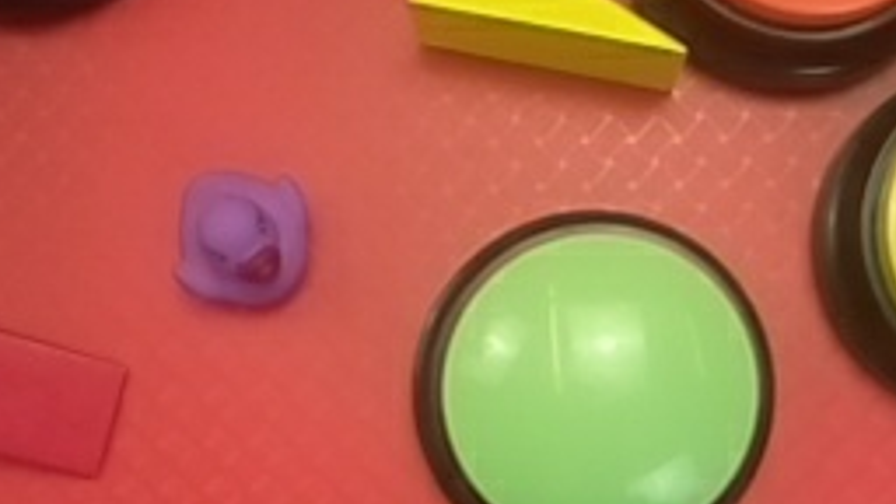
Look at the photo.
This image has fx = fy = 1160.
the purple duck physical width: 31 millimeters
